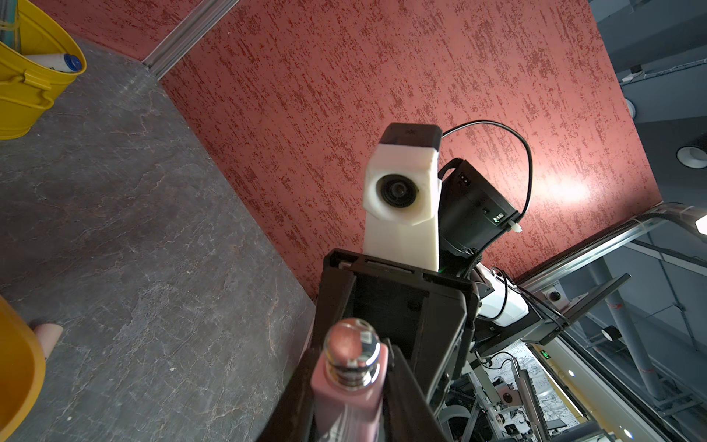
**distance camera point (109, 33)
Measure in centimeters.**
51.7 centimeters

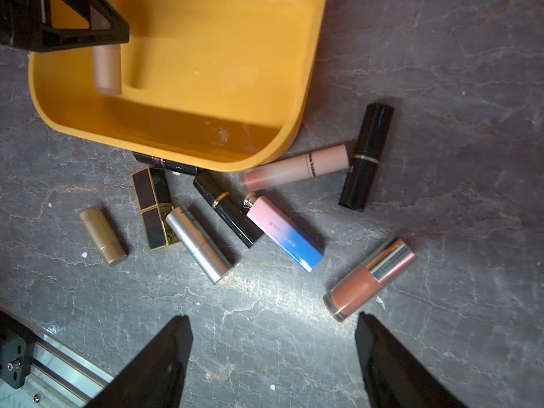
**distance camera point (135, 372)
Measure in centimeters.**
6.8 centimeters

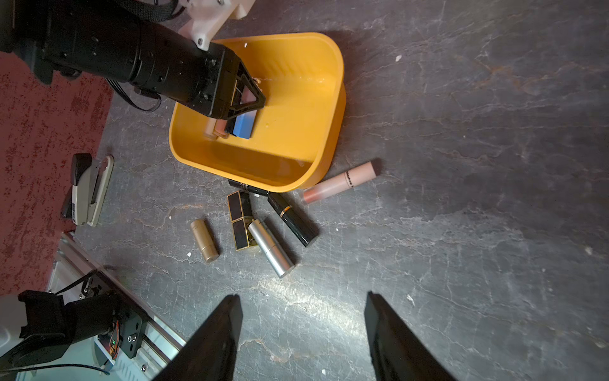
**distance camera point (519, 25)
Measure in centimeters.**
20.7 centimeters

